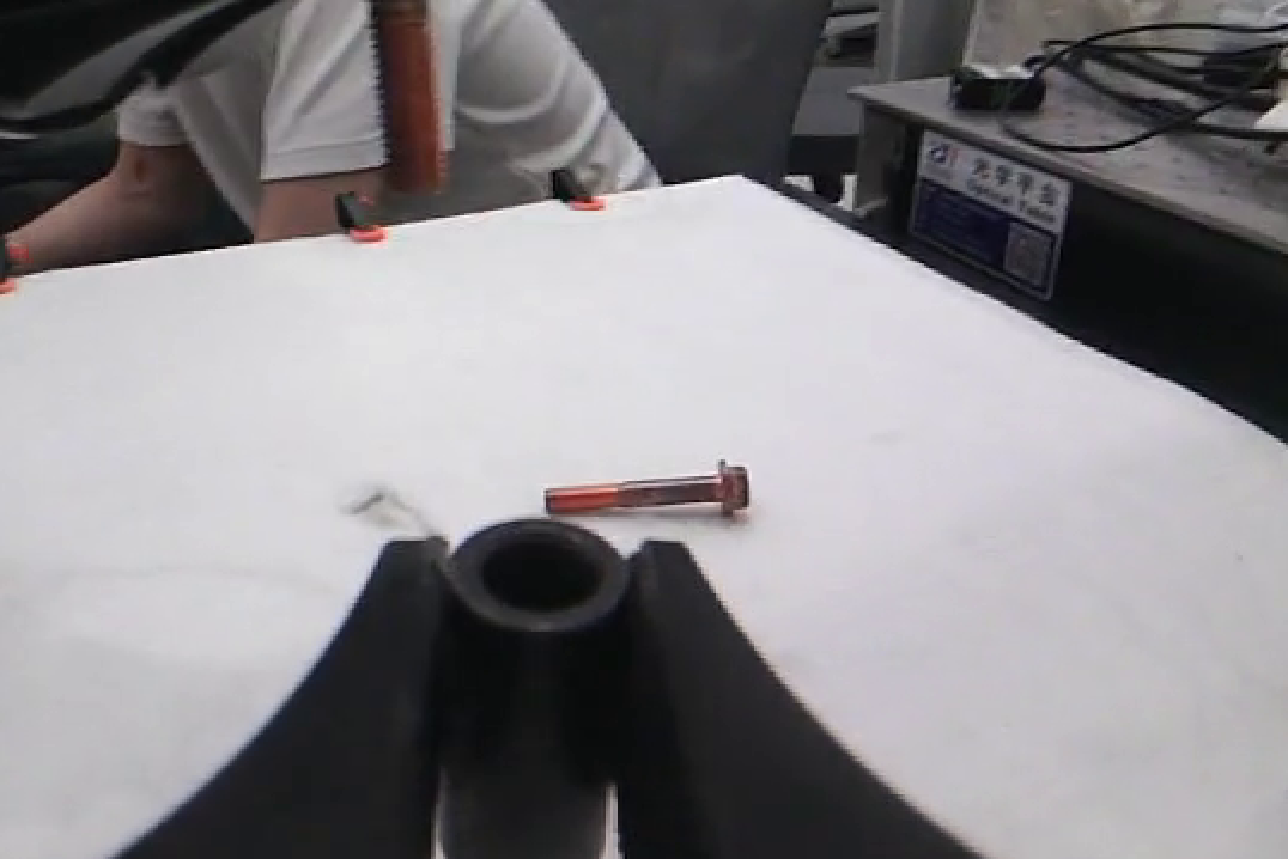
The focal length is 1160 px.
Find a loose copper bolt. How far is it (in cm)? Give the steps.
Position in the image: (647, 489)
Opposite edges: (547, 488), (748, 488)
Apparent size = 748 - 547 = 201 px
True size ≈ 7.2 cm
Distance = focal length × true size / apparent size = 1160 × 7.2 / 201 = 41.6 cm
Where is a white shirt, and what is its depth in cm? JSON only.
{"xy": [310, 104], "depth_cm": 72.6}
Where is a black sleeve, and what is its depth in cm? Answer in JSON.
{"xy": [527, 687], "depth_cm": 10.2}
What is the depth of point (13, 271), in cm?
61.0
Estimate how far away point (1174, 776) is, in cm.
31.2
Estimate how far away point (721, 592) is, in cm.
37.9
